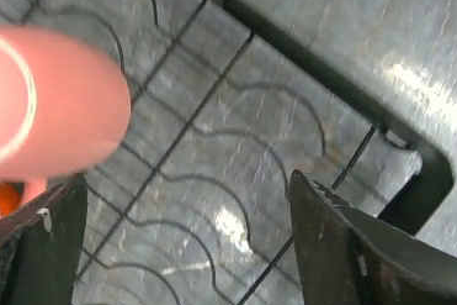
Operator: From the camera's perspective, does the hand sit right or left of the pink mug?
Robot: right
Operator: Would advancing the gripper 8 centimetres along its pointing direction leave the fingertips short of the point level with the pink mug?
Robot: no
